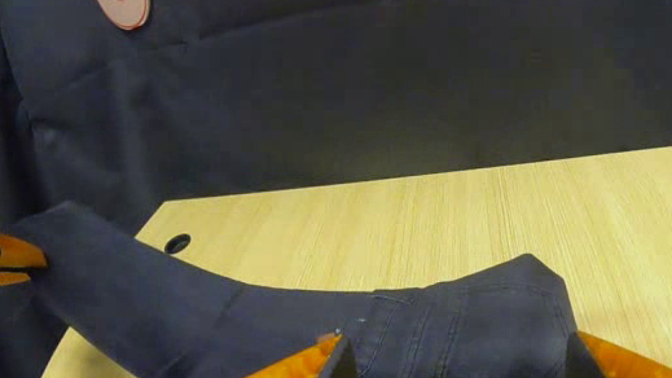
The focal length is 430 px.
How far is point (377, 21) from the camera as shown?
0.505 metres

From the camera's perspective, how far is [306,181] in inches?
29.11

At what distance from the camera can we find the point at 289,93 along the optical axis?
62.1 centimetres

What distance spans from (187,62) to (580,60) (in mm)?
602

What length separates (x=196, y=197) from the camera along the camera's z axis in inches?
33.58

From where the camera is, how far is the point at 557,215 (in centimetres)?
49.6

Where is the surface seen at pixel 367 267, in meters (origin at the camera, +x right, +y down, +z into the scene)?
(0.038, 0.116, 0.533)

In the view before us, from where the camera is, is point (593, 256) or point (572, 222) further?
point (572, 222)

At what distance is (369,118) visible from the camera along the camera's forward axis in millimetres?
615

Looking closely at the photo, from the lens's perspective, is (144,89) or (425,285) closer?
(425,285)

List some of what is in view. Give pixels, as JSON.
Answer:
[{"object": "waist", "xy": [461, 356]}]

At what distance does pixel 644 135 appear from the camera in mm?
499

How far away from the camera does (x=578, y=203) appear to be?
0.498m

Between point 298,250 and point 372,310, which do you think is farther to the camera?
point 298,250

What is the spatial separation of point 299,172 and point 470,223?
0.321m

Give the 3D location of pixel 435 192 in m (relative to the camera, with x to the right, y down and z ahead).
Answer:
(0.154, 0.006, 0.628)

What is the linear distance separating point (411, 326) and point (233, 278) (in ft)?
0.974

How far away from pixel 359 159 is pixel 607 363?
1.934ft
